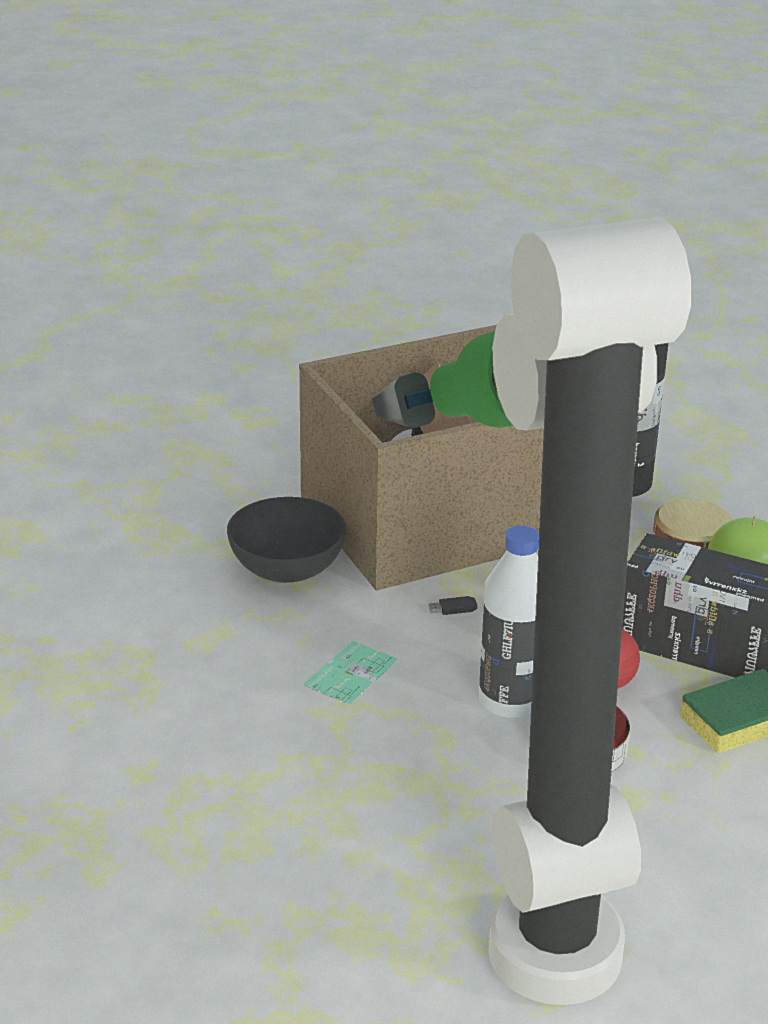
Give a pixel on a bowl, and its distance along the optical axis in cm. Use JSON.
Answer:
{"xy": [286, 537], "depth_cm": 182.8}

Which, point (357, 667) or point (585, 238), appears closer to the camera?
point (585, 238)

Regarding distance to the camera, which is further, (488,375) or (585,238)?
(488,375)

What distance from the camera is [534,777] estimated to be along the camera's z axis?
1230mm

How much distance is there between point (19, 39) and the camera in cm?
336.3

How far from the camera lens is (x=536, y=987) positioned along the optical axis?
1289 mm

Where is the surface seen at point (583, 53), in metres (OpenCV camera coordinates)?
(0.392, -0.902, 3.343)

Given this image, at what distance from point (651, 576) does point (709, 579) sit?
0.180ft

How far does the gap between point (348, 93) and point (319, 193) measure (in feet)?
1.620

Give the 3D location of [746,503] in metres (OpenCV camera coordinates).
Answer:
(0.410, -0.010, 1.923)

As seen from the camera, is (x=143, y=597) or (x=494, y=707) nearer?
(x=494, y=707)

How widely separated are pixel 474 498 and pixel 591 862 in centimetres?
58.8

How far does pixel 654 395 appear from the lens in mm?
1869

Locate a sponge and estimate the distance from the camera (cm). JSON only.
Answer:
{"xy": [729, 711], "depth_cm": 156.2}

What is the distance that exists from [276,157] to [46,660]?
4.572 ft

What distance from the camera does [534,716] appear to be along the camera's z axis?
1210mm

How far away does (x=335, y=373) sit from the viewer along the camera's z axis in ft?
6.045

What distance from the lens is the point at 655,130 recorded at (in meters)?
2.971

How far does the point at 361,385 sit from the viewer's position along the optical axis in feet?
6.120
